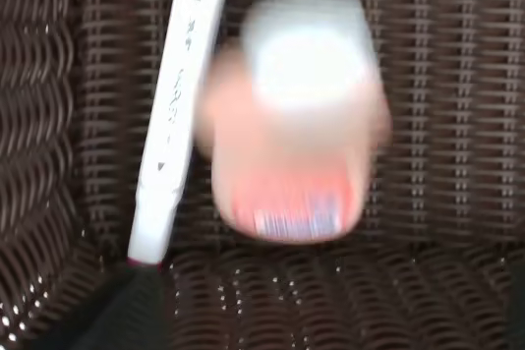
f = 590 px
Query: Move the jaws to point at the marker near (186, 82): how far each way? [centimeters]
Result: 5.3 cm to the left and 0.6 cm up in the end effector's frame.
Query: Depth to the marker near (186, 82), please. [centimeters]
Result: It's 22.4 cm away.
